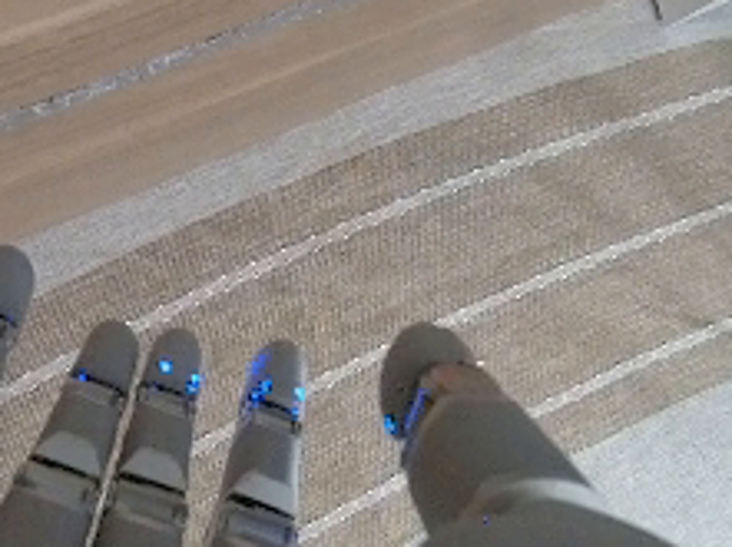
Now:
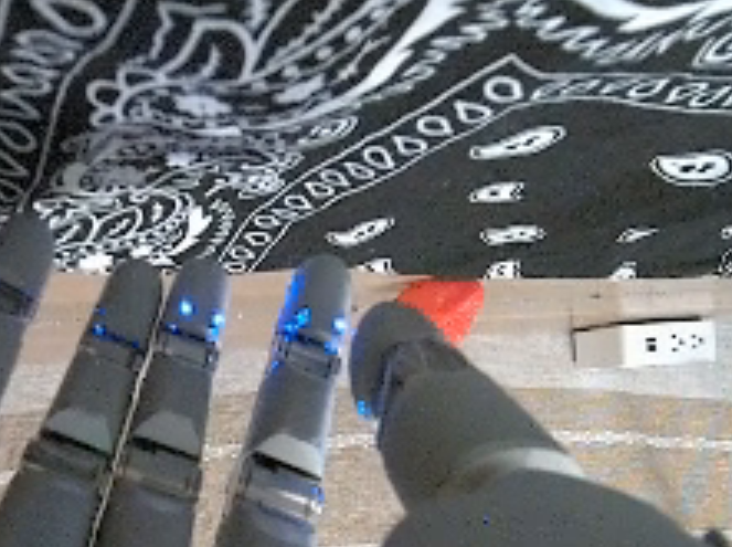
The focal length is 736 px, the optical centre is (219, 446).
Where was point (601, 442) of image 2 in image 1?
[707, 105]
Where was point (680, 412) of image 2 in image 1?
out of view
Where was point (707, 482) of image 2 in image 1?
out of view
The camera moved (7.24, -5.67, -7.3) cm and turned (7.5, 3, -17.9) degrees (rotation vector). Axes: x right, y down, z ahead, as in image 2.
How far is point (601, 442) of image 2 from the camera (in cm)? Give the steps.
Same point in image 1: (707, 105)
Lens distortion: small, but non-square pixels can throw off triangulation
Depth ≈ 93.5 cm
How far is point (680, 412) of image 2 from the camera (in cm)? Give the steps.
Same point in image 1: out of view, so can't triangulate
Depth ≈ 95.7 cm
